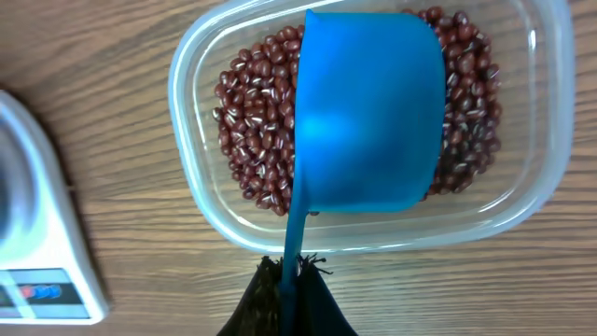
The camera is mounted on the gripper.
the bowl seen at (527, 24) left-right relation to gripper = Right
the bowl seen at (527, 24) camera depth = 16.6 cm
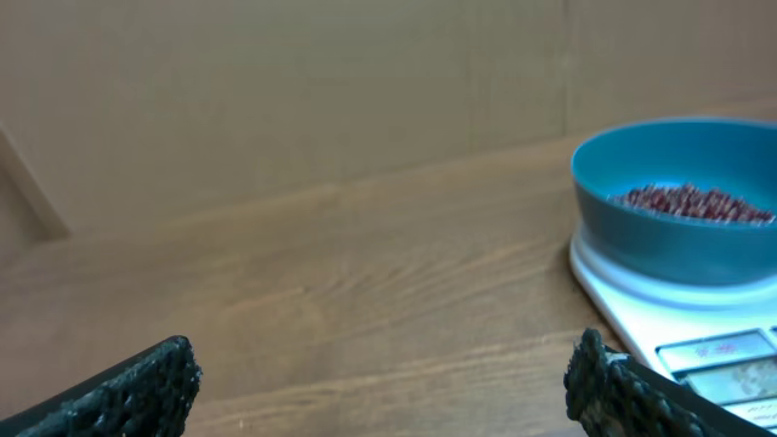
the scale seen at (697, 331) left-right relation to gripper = Right
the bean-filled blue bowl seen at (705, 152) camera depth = 33.6 cm
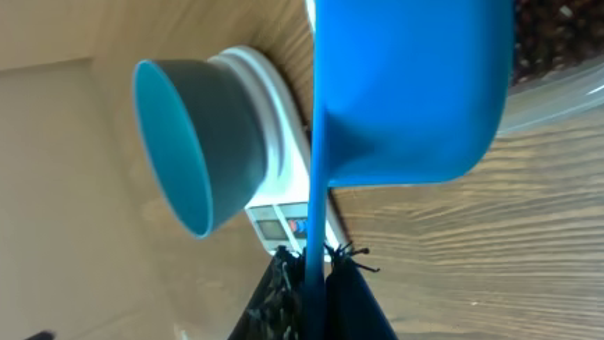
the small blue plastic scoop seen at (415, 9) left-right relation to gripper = Right
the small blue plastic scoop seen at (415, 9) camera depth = 9.9 cm
